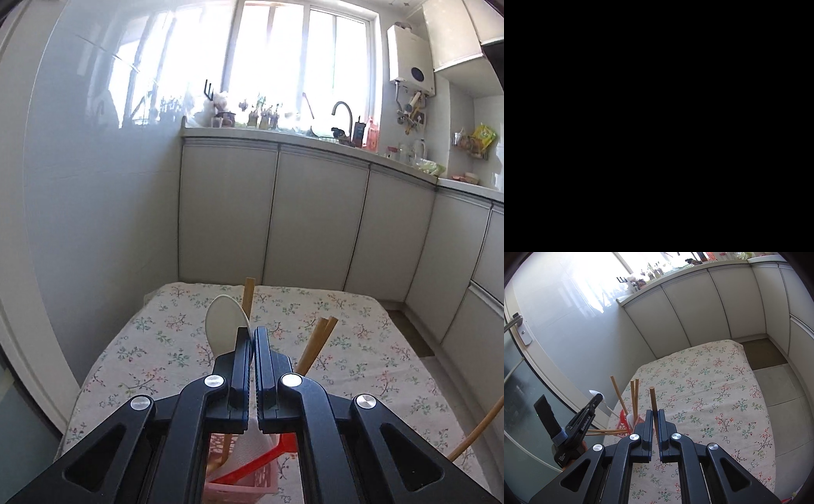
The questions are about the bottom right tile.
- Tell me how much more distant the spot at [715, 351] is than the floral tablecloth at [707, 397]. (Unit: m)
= 0.126
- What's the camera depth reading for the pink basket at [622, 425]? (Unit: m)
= 0.355
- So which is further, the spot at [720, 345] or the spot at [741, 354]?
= spot at [720, 345]
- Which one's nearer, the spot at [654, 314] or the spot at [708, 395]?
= spot at [708, 395]
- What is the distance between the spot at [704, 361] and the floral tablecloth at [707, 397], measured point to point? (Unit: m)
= 0.195
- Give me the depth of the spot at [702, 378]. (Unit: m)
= 0.441
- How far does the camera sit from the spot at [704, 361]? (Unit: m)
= 0.495
